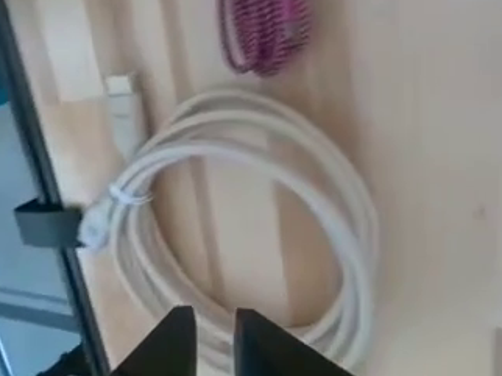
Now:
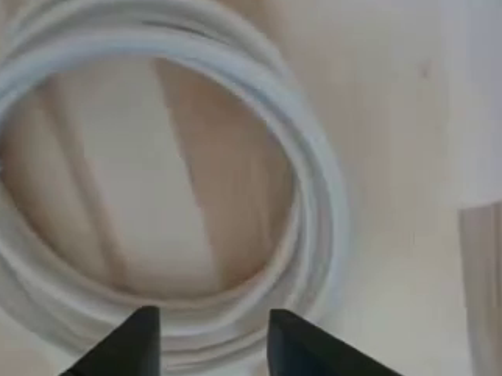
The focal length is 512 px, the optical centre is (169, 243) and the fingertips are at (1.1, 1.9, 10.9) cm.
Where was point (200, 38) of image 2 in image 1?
[292, 170]
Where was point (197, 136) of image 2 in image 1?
[290, 219]
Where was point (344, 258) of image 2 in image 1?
[369, 336]
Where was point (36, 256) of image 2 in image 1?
[162, 261]
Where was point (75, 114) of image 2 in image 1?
[210, 179]
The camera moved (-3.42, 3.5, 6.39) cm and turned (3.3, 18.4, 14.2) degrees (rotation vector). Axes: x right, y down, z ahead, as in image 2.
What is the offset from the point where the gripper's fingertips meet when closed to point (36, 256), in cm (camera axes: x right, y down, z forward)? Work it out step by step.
In image 1: (162, 261)
Lens distortion: small
Without the rotation = (162, 261) rotated by (-3.3, -18.4, -14.2) degrees = (1, 315)
Disparity in y = 315 − 256 = 59 px
Pixels from centre = 315 − 243 = 72 px
Depth = (focal length × move down − pixels from centre × move ahead) / disparity = (512 × 3.5 − 72 × 6.39) / 59 = (1792 − 460.08) / 59 = 1331.92 / 59 = 22.6 cm
Right of the camera = (x − centre x) × depth / focal length = (36 − 169) × 22.6 / 512 = -5.9 cm
Down from the camera = (y − centre y) × depth / focal length = (256 − 243) × 22.6 / 512 = 0.6 cm
From the fingertips = (right, down, depth) − fingertips = (-5.9, 0.6, 22.6) − (1.1, 1.9, 10.9) = (-7.0, -1.3, 11.7) cm
Between the fingers? no
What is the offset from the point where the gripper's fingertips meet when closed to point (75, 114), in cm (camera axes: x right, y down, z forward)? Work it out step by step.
In image 1: (210, 179)
Lens distortion: small
Without the rotation = (210, 179) rotated by (-3.3, -18.4, -14.2) degrees = (31, 220)
Disparity in y = 220 − 114 = 106 px
Pixels from centre = 220 − 243 = -23 px
Depth = (focal length × move down − pixels from centre × move ahead) / disparity = (512 × 3.5 − (-23) × 6.39) / 106 = (1792 − (-146.97)) / 106 = 1938.97 / 106 = 18.3 cm
Right of the camera = (x − centre x) × depth / focal length = (75 − 169) × 18.3 / 512 = -3.4 cm
Down from the camera = (y − centre y) × depth / focal length = (114 − 243) × 18.3 / 512 = -4.6 cm
From the fingertips = (right, down, depth) − fingertips = (-3.4, -4.6, 18.3) − (1.1, 1.9, 10.9) = (-4.5, -6.5, 7.4) cm
Between the fingers? no
